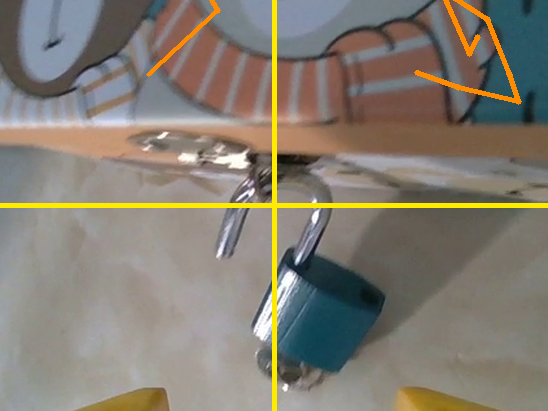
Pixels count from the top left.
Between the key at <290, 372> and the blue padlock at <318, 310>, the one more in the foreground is the blue padlock.
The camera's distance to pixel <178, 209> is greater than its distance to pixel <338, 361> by 0.05 meters.
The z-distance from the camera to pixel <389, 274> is 0.12 meters.
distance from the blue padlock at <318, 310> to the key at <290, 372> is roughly 0.03 meters
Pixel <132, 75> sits 0.07 meters from the camera.
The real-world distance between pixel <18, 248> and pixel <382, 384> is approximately 0.16 meters.
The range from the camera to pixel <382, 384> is 0.12 meters.
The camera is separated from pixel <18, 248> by 0.21 meters.
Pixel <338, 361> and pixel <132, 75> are 0.07 meters apart.
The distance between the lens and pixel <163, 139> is 0.08 meters.
